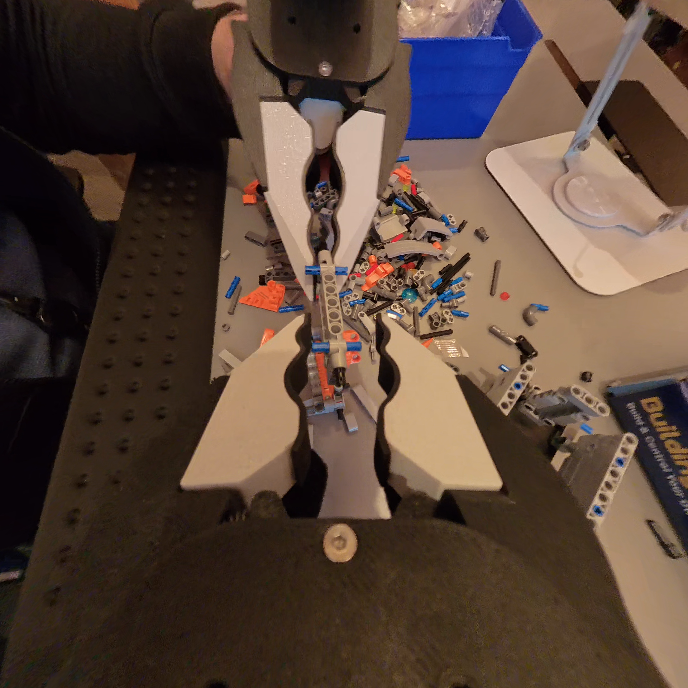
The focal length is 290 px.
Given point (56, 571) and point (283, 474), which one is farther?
point (56, 571)

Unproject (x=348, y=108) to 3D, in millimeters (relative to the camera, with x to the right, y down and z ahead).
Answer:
(2, -128, 157)

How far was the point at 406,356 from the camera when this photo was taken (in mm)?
102

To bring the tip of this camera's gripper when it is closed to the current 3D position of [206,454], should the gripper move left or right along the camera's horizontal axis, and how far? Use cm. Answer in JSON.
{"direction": "left", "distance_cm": 3.3}

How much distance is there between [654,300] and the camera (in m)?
0.295

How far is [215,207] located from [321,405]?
24.0cm

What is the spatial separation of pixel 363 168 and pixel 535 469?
158 millimetres

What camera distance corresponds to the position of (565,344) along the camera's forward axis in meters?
0.273

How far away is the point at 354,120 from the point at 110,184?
162.2 cm

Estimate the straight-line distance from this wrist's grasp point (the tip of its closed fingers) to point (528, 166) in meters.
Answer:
0.371

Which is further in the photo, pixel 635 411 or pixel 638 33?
pixel 638 33

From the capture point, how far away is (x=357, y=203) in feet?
0.529

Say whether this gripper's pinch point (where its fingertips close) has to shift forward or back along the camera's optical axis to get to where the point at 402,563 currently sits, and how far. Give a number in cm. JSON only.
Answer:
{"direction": "back", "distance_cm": 10.5}

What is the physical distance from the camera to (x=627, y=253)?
0.312 metres

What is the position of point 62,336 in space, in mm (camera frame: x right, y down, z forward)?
(-251, -7, 258)

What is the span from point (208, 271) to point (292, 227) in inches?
6.05

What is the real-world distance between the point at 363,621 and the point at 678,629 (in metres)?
0.311

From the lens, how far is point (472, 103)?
13.32 inches

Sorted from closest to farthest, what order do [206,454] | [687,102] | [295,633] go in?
[295,633], [206,454], [687,102]

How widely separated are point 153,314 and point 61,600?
0.195m

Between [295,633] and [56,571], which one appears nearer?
[295,633]

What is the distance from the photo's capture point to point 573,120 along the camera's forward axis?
0.402 meters

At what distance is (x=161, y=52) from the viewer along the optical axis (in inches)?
8.94

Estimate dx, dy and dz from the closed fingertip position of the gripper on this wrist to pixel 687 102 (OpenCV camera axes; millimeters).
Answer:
(508, -343, 275)

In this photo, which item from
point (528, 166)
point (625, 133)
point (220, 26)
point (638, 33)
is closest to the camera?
point (220, 26)

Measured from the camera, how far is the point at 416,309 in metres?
0.277

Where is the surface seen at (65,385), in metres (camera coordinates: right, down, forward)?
(-0.231, 0.034, 0.240)
